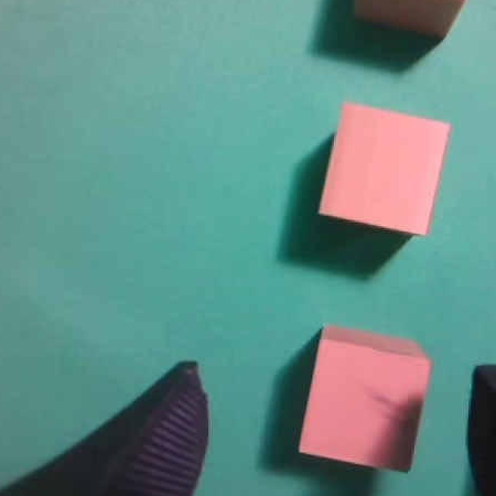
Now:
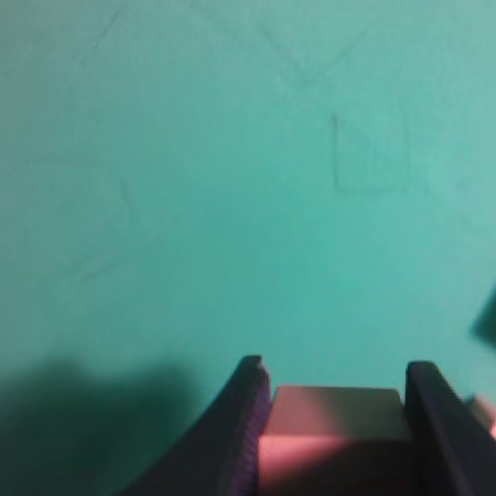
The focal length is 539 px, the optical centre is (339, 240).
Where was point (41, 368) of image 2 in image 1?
out of view
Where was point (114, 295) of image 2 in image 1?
out of view
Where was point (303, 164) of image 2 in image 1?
out of view
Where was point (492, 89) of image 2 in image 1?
out of view
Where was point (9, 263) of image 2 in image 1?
out of view
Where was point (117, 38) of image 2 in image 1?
out of view
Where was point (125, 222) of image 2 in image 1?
out of view
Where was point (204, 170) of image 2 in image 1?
out of view
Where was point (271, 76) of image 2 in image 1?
out of view
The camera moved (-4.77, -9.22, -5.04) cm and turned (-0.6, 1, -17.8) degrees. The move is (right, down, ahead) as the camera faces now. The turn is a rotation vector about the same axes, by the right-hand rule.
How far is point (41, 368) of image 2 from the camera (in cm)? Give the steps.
In image 1: out of view, so can't triangulate
Estimated depth ≈ 21.7 cm
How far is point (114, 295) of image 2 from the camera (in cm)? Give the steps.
In image 1: out of view, so can't triangulate
Estimated depth ≈ 21.7 cm
